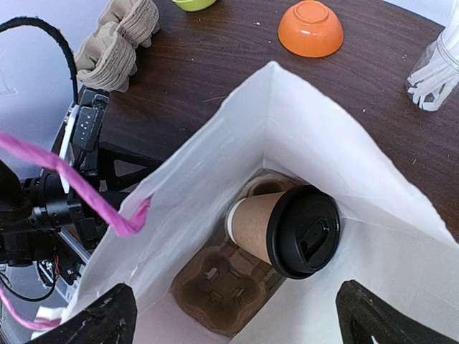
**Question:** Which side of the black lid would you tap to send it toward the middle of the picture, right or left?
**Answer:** right

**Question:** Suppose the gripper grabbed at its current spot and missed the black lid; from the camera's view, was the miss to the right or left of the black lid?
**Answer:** left

